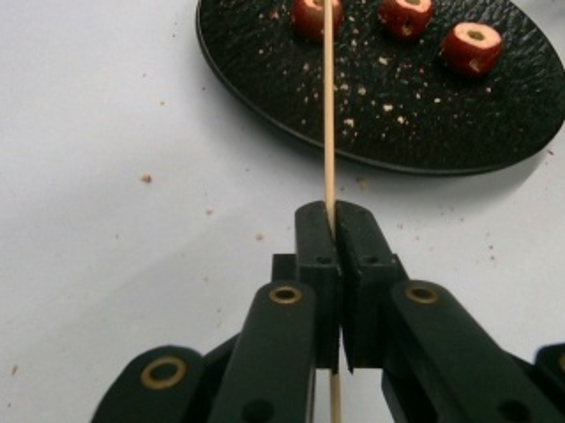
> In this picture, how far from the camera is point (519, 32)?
I'd say 23.5 centimetres.
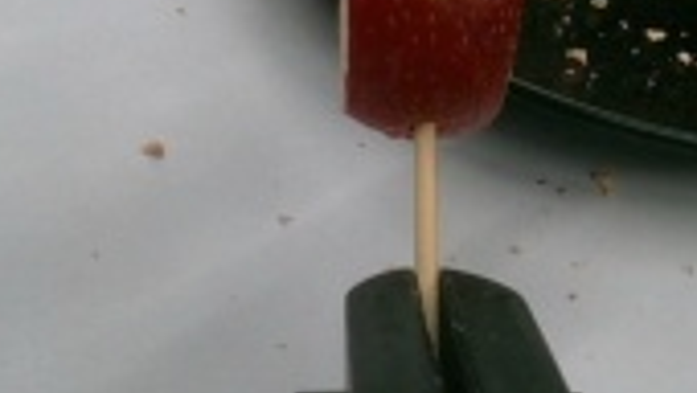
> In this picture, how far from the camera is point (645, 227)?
I'd say 19.2 centimetres.
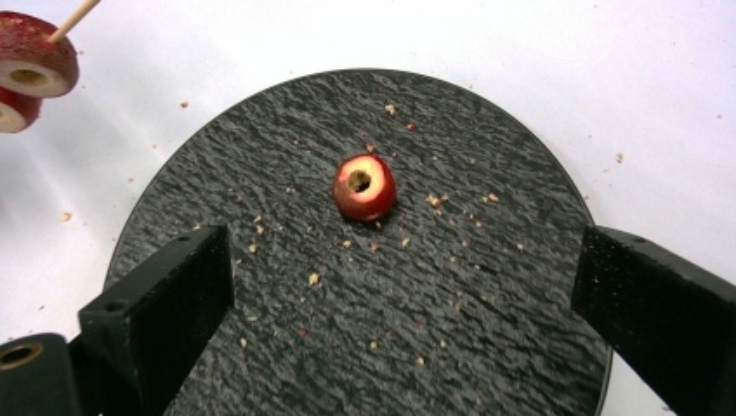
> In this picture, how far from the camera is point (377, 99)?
I'd say 18.9 centimetres.
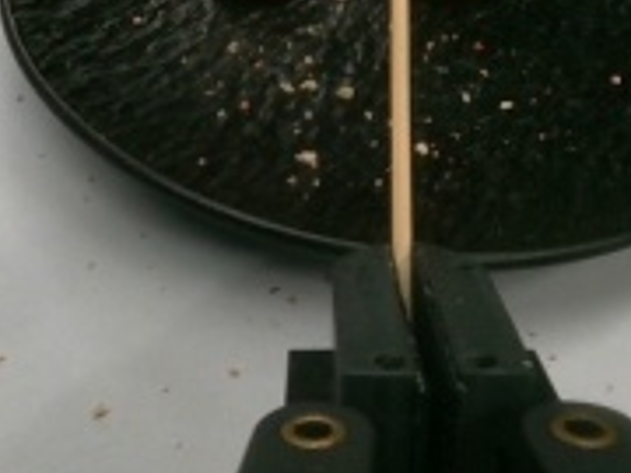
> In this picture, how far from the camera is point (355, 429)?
I'd say 7.1 centimetres.
